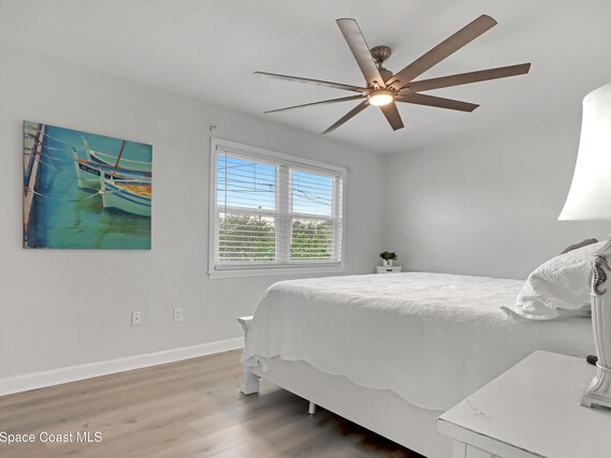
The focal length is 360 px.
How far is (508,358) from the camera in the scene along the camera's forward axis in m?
1.32

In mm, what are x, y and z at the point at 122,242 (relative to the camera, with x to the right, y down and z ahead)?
(-1446, 111, 2843)

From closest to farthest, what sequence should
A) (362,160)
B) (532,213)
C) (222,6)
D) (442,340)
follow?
(442,340), (222,6), (532,213), (362,160)

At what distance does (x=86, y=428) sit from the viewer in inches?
75.8

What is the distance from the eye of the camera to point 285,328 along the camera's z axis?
7.27 ft

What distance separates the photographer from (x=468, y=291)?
220cm

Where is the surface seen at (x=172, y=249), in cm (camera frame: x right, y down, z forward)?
(-116, 18, 314)

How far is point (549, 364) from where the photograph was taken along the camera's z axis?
107 cm

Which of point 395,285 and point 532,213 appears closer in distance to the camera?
point 395,285

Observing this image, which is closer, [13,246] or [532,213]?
[13,246]

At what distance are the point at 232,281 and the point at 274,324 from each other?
4.43 feet

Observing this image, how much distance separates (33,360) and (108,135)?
1.71 meters

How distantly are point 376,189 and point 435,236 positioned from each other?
1.02m

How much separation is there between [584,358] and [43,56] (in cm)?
344

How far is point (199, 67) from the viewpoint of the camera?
105 inches

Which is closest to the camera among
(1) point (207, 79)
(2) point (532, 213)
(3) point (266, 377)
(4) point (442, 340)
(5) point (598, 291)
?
(5) point (598, 291)

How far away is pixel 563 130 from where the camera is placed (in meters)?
3.67

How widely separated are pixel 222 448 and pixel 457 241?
366 cm

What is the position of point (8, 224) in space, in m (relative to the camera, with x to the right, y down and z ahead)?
(-1.99, -0.03, 2.38)

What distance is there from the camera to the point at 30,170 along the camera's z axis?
2.44 meters

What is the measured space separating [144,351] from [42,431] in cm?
107

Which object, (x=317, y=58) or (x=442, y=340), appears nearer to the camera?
(x=442, y=340)

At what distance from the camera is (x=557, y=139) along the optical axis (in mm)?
3710
